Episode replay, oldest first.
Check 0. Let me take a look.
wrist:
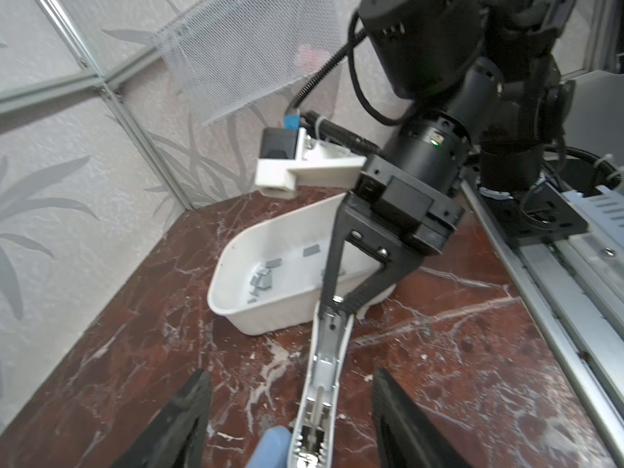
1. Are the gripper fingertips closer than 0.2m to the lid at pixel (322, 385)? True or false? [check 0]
true
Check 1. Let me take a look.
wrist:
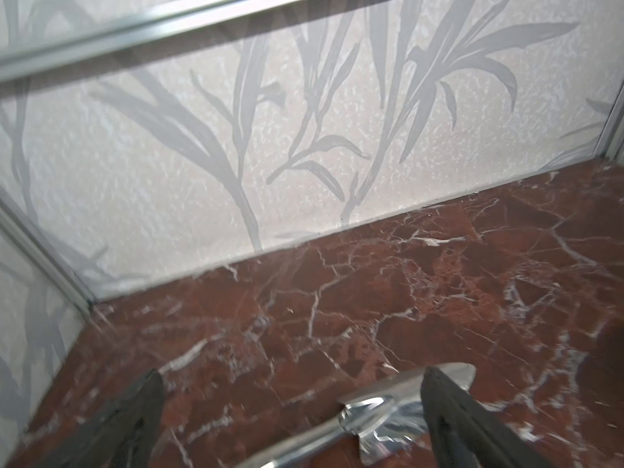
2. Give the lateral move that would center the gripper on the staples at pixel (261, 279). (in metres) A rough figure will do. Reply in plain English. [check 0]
0.04m to the left or so.
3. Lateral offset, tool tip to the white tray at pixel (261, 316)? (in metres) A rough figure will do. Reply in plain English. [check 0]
That's 0.03m to the left.
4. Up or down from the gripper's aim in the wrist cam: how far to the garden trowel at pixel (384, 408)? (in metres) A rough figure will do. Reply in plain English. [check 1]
Should be 0.19m down.
